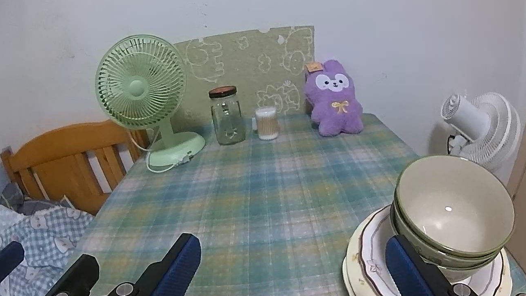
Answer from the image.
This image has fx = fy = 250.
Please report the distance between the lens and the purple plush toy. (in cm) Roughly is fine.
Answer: 61
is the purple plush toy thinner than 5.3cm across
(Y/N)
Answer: N
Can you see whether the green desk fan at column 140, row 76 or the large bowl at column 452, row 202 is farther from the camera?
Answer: green desk fan
